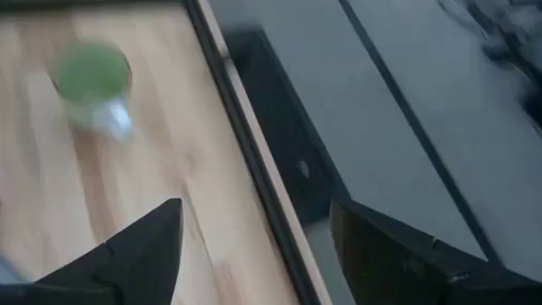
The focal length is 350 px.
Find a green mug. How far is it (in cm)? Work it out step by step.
Position in the image: (91, 73)
Edge pixels: (91, 42), (92, 129)
Size in pixels = sqrt((92 - 91)^2 + (129 - 42)^2) = 87 px
Real size: about 10.8 cm
Distance = focal length * real size / size in pixels = 350 * 10.8 / 87 = 43.4 cm
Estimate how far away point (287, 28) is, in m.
1.914
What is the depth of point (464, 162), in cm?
184.1
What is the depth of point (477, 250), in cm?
161.5
